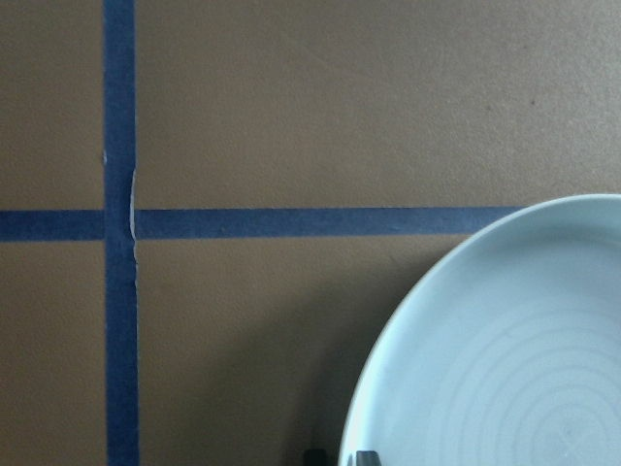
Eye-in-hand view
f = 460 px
Operator: Estimate how far from the lens point (266, 373) is.
(a) 9 inches
(b) 14 inches
(c) 4 inches
(d) 6 inches
Robot: (d)
Operator: Range to point (486, 321)?
(a) 4 inches
(b) 3 inches
(c) 7 inches
Robot: (c)
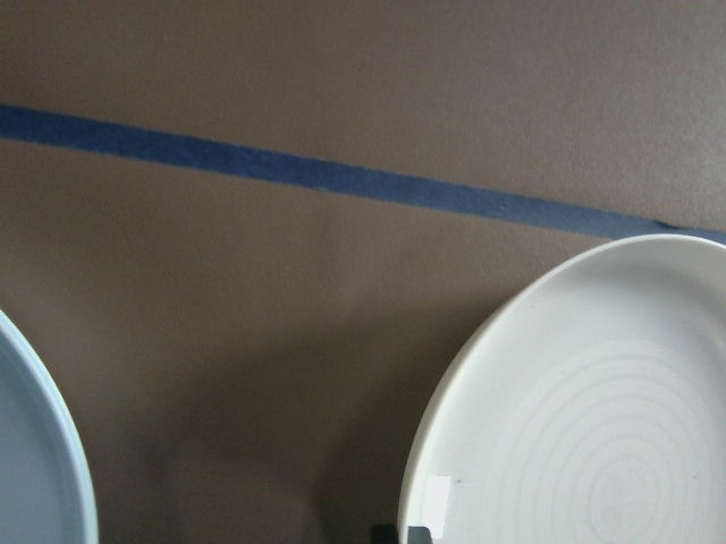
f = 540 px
Operator: Estimate how far from the lens point (390, 331) is.
(a) 7 inches
(b) 4 inches
Robot: (a)
Operator: Range to point (724, 194)?
(a) 8 inches
(b) 35 inches
(c) 75 inches
(d) 17 inches
Robot: (a)
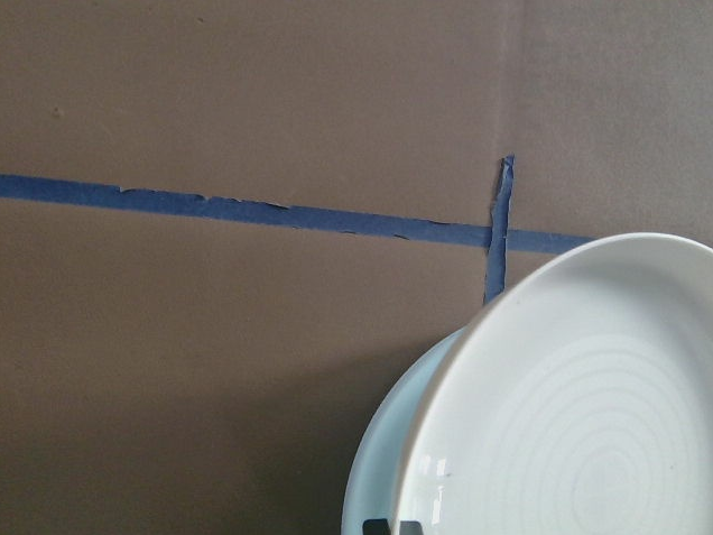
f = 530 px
Operator: Estimate how far from the lens point (202, 138) is.
(a) 2 inches
(b) 4 inches
(c) 9 inches
(d) 6 inches
Robot: (c)
Operator: Range to point (423, 79)?
(a) 6 inches
(b) 9 inches
Robot: (b)
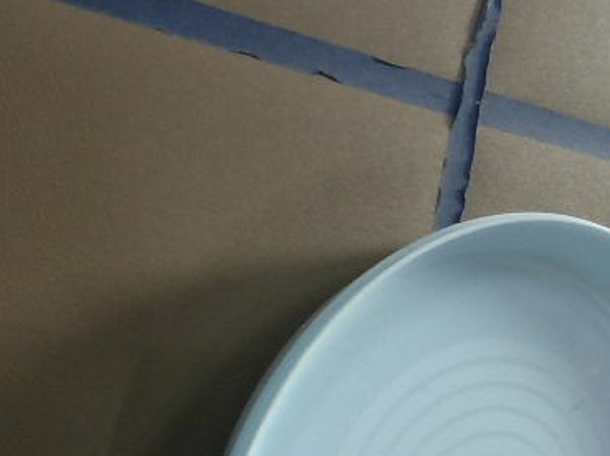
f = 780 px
Operator: Estimate how far from the lens point (602, 327) is.
(a) 20 inches
(b) 9 inches
Robot: (b)
Operator: Range to point (506, 152)?
(a) 9 inches
(b) 6 inches
Robot: (a)
